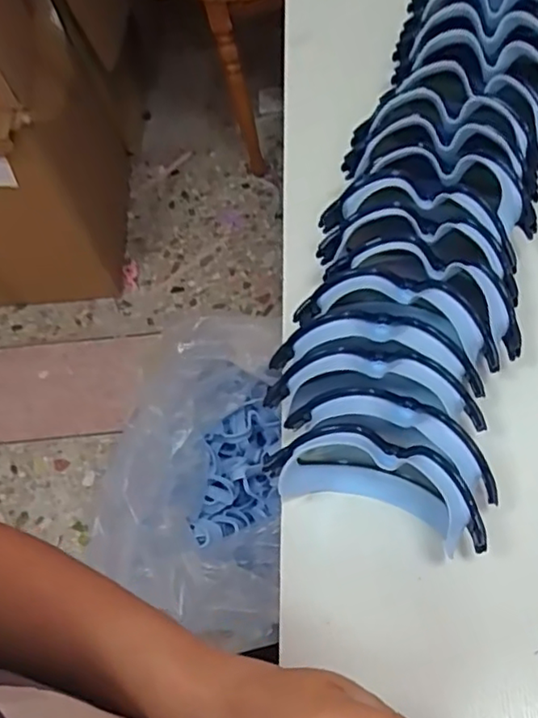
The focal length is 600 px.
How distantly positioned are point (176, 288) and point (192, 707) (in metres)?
1.477

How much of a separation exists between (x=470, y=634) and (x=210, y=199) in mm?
1606

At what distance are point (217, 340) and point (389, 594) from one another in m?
0.844

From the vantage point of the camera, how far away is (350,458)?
42.1 cm

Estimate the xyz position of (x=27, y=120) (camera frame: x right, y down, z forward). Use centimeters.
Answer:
(-41.5, -39.3, 138.5)

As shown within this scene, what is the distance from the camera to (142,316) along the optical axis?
5.377ft

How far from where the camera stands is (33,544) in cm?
34.8

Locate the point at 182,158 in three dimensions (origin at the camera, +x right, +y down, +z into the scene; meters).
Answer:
(-0.205, -0.498, 1.950)

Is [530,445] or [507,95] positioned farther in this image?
[507,95]

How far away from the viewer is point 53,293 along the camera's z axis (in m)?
1.694

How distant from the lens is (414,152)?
1.676 ft

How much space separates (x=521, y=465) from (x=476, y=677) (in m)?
0.154

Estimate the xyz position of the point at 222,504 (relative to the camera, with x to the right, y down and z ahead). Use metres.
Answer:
(-0.084, 0.279, 1.140)

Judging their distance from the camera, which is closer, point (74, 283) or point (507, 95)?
point (507, 95)

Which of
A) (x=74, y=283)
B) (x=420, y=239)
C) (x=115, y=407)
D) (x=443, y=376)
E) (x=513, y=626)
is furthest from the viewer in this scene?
(x=74, y=283)

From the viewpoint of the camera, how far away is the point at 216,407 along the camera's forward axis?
1155mm

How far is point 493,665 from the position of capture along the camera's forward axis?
0.334 meters

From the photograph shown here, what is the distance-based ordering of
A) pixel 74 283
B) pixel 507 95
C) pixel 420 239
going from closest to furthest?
pixel 420 239
pixel 507 95
pixel 74 283

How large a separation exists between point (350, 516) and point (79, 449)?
3.763ft

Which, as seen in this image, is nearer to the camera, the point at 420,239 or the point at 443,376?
the point at 443,376

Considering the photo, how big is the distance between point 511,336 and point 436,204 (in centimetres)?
12.6

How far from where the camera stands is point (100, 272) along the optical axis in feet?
5.400

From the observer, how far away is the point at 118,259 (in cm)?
174.5
